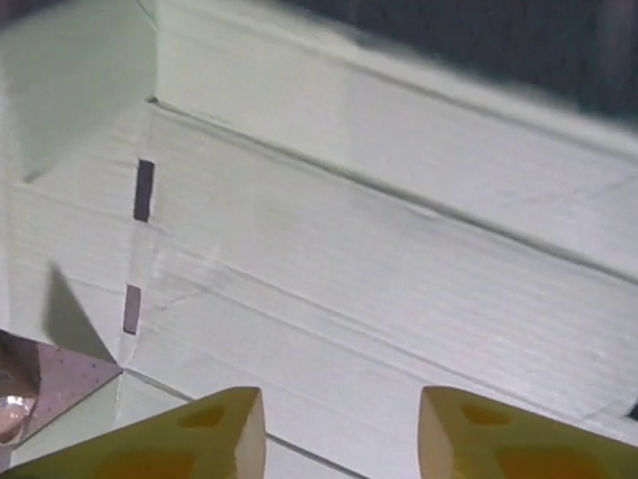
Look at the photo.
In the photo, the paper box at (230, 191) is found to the left of the gripper.
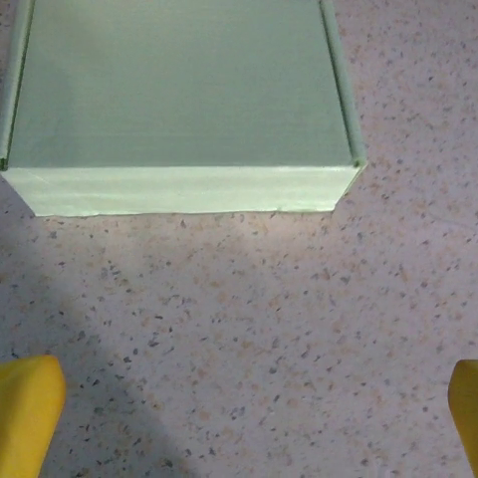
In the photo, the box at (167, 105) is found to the left of the gripper.
